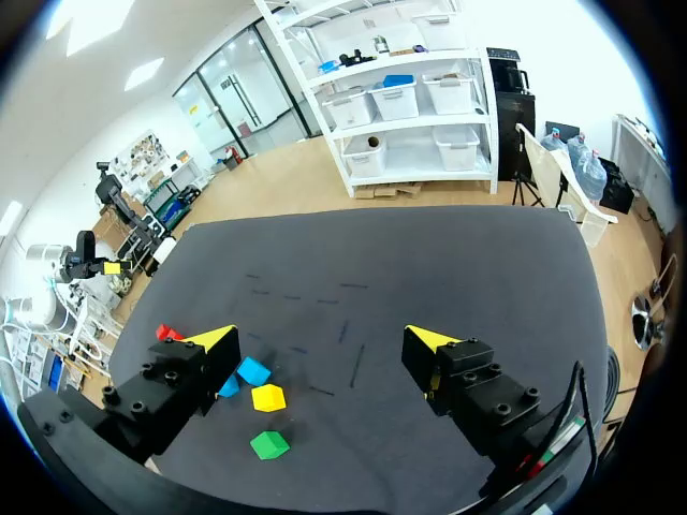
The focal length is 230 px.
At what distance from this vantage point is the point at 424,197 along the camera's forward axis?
1.506 m

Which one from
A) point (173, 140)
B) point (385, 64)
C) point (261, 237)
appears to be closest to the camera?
point (261, 237)

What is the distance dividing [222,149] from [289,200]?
3371 millimetres

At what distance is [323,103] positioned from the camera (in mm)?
1276

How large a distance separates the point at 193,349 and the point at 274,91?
4281mm

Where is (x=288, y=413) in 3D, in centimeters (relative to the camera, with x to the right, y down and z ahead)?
(-5.3, 21.2, 23.4)

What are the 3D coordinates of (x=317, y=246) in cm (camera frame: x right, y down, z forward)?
(-2.2, -0.7, 43.2)

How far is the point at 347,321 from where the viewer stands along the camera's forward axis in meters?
0.303

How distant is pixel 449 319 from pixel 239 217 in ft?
8.453

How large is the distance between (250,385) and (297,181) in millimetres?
2427

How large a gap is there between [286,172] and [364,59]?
1.939 meters

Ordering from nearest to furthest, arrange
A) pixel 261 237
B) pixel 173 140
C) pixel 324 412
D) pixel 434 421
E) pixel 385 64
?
1. pixel 434 421
2. pixel 324 412
3. pixel 261 237
4. pixel 385 64
5. pixel 173 140

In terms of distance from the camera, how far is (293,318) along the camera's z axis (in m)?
0.339

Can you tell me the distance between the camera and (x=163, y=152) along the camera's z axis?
3550 millimetres

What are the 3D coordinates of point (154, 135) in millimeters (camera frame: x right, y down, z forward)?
(-3677, -2411, 3248)

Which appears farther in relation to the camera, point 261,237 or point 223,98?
point 223,98

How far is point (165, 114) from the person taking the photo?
10.913 feet

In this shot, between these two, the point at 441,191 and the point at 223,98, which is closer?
the point at 441,191

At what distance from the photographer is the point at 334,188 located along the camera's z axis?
2.075 meters

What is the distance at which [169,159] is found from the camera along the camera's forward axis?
3.704 m

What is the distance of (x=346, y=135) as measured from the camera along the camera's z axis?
4.585ft

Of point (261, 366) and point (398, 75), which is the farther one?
point (398, 75)

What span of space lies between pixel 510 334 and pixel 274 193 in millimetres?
2581
